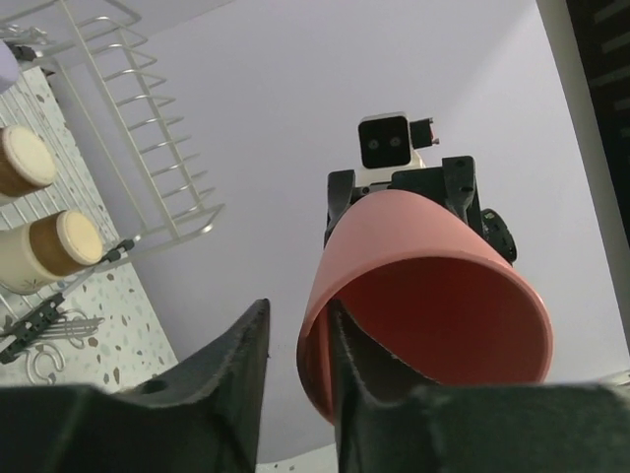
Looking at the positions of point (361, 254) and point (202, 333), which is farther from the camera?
point (202, 333)

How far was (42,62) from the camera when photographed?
22.09 inches

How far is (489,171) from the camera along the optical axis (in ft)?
2.575

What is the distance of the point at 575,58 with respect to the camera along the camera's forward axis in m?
2.167

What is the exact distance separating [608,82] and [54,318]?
8.952ft

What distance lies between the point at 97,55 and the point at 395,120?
70.2 centimetres

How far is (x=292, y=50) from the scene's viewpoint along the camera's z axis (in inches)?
29.50

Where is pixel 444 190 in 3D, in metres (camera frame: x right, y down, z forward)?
(0.090, -0.036, 0.281)

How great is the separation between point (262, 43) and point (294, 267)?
450mm

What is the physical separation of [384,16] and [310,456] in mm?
791

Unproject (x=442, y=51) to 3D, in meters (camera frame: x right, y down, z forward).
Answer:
(0.239, -0.370, 0.751)

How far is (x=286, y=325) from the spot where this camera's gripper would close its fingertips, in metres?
0.701

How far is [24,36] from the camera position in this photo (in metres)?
0.477

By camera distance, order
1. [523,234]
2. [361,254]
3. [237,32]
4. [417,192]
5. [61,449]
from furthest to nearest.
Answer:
[523,234] → [237,32] → [417,192] → [361,254] → [61,449]

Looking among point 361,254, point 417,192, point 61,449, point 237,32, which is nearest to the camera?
point 61,449

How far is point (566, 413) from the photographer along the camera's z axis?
0.032m

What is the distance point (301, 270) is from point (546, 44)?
0.666m

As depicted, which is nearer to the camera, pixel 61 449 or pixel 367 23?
pixel 61 449

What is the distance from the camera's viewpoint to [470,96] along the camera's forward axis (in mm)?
763

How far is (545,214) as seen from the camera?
31.41 inches

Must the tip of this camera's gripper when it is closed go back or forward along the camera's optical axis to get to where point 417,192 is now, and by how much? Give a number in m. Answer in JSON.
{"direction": "forward", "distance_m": 0.138}

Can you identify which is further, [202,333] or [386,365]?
[202,333]

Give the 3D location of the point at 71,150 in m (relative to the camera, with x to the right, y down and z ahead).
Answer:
(-0.451, -0.161, 0.686)

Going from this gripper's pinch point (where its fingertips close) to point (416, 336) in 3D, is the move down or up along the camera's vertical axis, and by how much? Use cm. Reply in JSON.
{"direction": "down", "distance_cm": 2.1}

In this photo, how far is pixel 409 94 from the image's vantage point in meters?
0.763

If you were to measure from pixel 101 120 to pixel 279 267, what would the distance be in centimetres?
46.0

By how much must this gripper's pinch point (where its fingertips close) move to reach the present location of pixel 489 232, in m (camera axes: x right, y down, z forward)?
(0.158, -0.031, 0.192)
